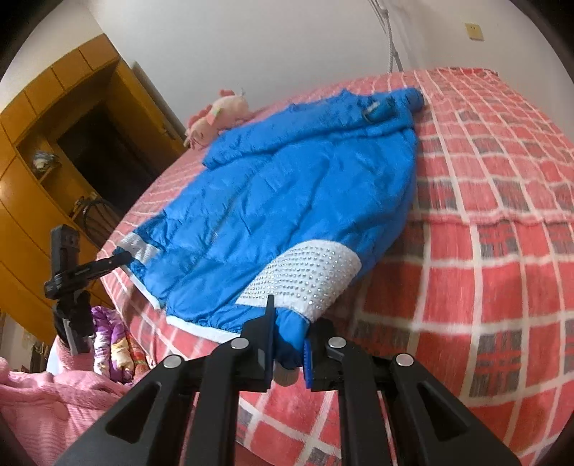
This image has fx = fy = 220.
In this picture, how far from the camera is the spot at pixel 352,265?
12 centimetres
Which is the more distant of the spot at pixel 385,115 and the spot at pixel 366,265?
the spot at pixel 385,115
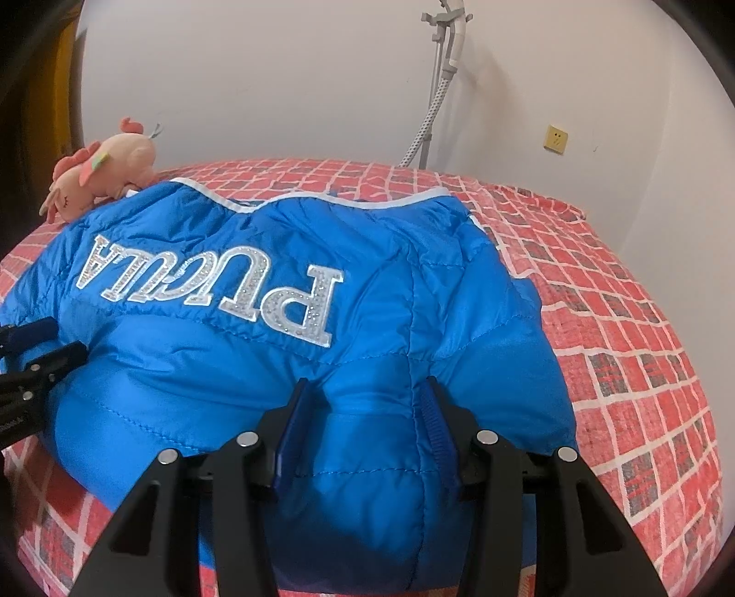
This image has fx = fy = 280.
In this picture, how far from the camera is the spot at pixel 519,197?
50 centimetres
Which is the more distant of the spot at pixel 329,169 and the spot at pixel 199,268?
the spot at pixel 329,169
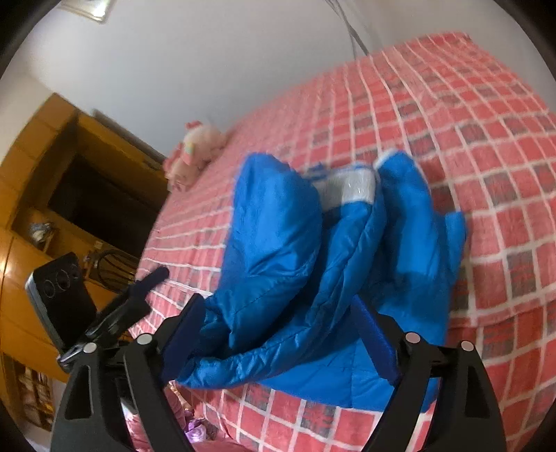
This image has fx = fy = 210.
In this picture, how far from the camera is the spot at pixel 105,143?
141 centimetres
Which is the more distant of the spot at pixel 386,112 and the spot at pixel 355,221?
the spot at pixel 386,112
